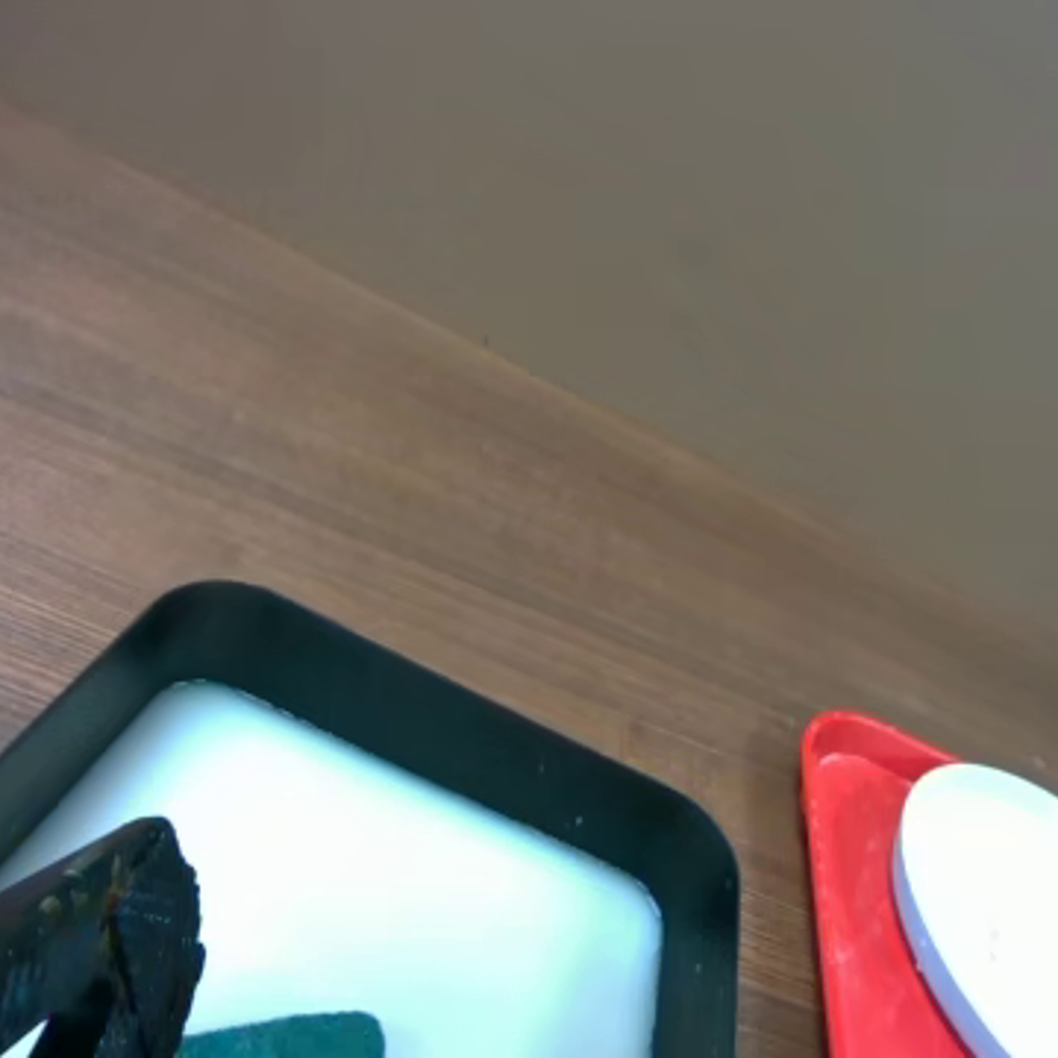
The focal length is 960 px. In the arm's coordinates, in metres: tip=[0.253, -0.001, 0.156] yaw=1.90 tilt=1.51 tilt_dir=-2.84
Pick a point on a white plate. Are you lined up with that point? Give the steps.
White plate: at (1021, 918)
Spot straight below the gripper: below the picture
Error right in the picture ≈ 0.265 m
Error up in the picture ≈ 0.204 m
Picture right, in the arm's axes = (cos(yaw), sin(yaw)) = (cos(1.90), sin(1.90)) = (-0.323, 0.946)
Picture up, in the arm's axes = (-sin(yaw), cos(yaw)) = (-0.946, -0.323)
Move = error right × picture right + error up × picture up = 0.265 × (-0.323, 0.946) + 0.204 × (-0.946, -0.323) = (-0.279, 0.185) m
New position = tip + move = (0.253, -0.001) + (-0.279, 0.185) = (-0.026, 0.184) m
Length of the move = √((-0.279)² + 0.185²) = 0.335 m
Lined up (within 0.02 m)? 0.335 ≥ 0.02, so no
